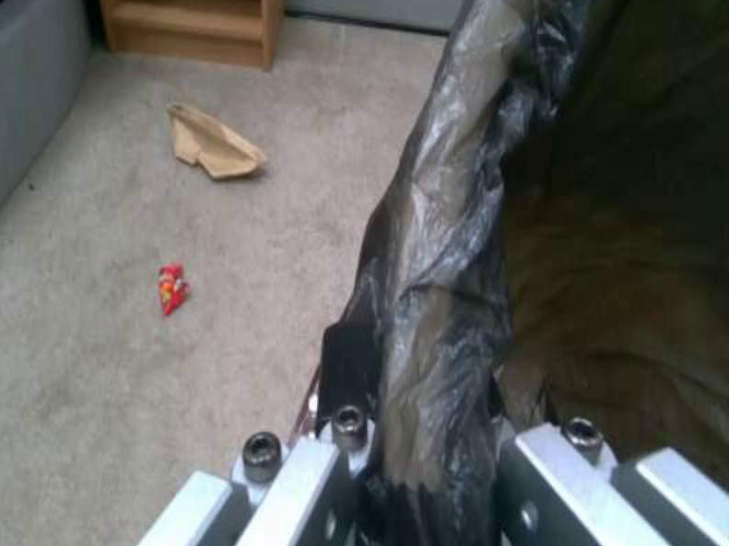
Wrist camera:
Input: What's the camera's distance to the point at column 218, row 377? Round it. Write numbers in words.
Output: fifty-six centimetres
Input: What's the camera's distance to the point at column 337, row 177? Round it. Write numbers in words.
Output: eighty-four centimetres
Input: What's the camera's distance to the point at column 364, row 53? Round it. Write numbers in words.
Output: one hundred sixteen centimetres
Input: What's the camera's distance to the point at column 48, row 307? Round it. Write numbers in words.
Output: fifty-nine centimetres
